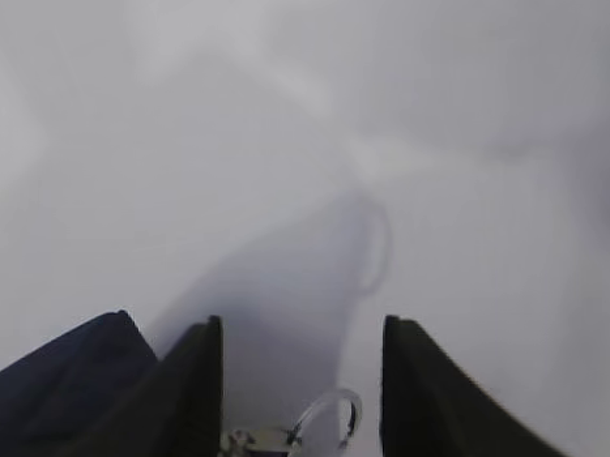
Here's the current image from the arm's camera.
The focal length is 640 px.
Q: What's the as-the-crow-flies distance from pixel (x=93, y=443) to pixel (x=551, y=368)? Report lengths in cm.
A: approx 21 cm
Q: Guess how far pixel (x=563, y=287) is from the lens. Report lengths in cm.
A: It's roughly 25 cm from the lens.
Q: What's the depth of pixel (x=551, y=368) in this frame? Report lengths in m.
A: Somewhere near 0.25 m.
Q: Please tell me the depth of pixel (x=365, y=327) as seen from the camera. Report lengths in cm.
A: Roughly 28 cm from the viewpoint.
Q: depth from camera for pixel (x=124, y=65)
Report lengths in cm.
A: The camera is 35 cm from pixel (x=124, y=65).
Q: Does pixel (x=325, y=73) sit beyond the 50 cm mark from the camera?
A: Nope.
